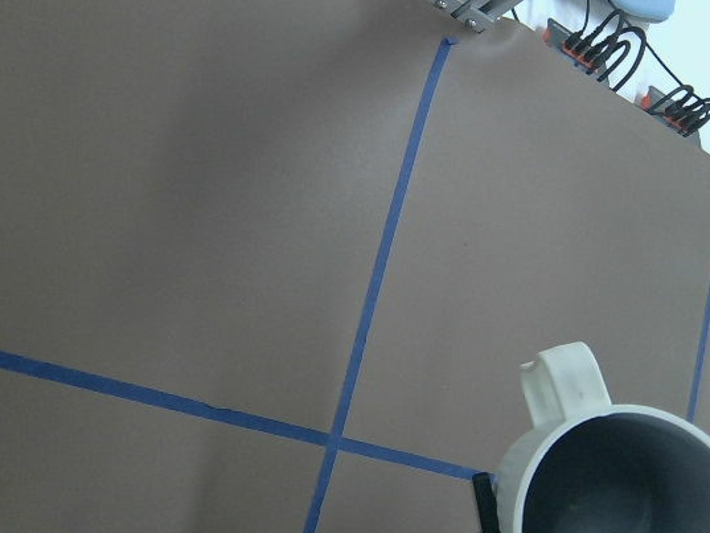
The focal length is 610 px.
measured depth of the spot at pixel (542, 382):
25 cm
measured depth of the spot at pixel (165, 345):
42 cm
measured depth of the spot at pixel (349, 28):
50 cm
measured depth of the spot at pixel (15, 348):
38 cm
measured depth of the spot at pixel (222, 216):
44 cm
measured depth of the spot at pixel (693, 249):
66 cm
